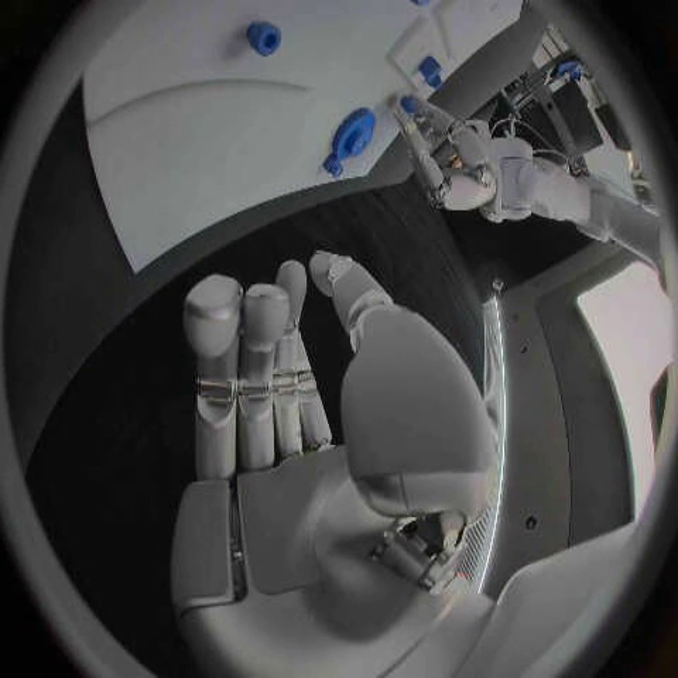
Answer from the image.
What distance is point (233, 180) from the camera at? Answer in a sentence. Point (233, 180) is at a depth of 12.5 centimeters.
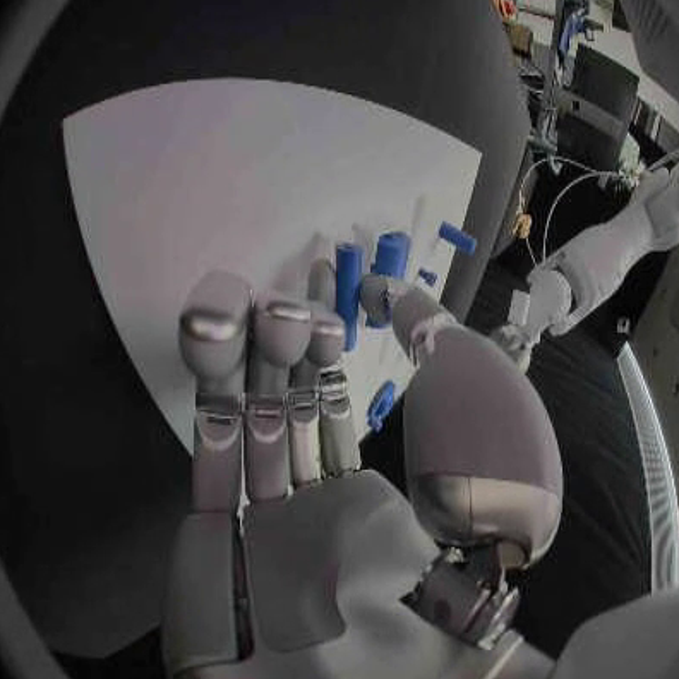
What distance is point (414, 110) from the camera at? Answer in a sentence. Point (414, 110) is at a depth of 13.5 centimeters.
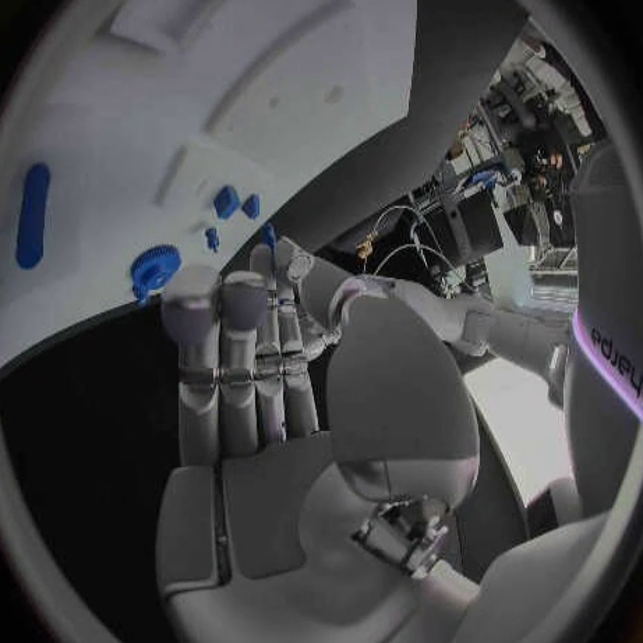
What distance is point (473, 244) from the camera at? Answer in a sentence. Point (473, 244) is at a depth of 82.9 centimeters.
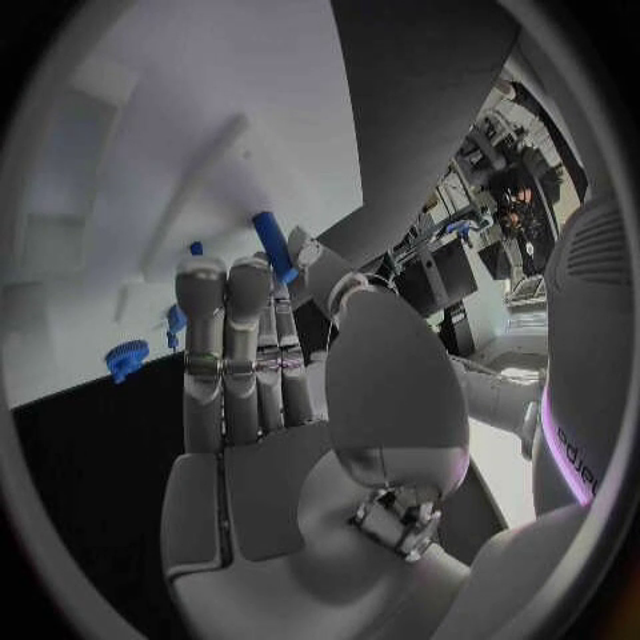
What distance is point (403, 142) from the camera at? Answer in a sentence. Point (403, 142) is at a depth of 11.1 centimeters.
